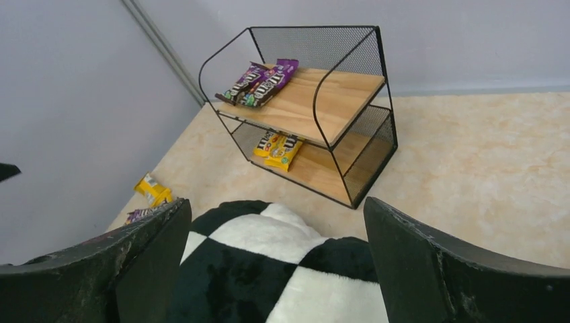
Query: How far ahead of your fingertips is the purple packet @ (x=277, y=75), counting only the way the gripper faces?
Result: Still 39.5 cm.
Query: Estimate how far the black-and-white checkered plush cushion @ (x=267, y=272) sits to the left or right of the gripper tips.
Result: 1.4 cm to the left to line up with the black-and-white checkered plush cushion @ (x=267, y=272).
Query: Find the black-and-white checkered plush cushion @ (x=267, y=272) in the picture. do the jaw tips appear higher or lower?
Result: The jaw tips are higher in the picture.
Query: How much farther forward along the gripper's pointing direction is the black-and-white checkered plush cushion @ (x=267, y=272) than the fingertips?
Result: I'd say 2.8 cm.
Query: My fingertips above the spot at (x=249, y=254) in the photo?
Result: Yes.
